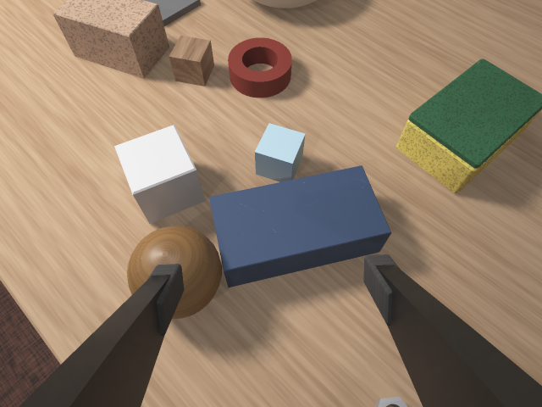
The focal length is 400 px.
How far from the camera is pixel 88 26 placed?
1.107ft

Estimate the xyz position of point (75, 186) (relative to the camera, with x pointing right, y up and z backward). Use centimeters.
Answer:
(-15.2, 1.3, -30.9)

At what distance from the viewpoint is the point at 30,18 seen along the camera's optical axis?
0.411 metres

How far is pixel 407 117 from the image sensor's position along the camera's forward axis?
0.346 m

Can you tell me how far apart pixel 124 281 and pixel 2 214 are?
114 mm

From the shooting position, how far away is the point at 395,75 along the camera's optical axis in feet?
1.219

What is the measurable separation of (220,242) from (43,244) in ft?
0.447

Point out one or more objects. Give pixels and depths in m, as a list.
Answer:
- block [297,225]: 0.257 m
- sponge [468,124]: 0.289 m
- box [114,33]: 0.331 m
- ball [183,253]: 0.223 m
- cube [279,153]: 0.290 m

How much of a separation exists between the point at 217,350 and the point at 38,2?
1.352 ft

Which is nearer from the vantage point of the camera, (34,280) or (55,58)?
(34,280)

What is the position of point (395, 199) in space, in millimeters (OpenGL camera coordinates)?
(95, 3, -305)

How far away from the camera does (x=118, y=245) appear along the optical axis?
285 millimetres

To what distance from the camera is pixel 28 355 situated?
3.019 ft

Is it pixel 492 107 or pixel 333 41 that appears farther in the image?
pixel 333 41

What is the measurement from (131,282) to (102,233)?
0.080m

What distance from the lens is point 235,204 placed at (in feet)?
0.867

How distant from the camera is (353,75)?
0.371m

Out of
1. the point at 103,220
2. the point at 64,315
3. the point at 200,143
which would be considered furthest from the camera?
the point at 200,143
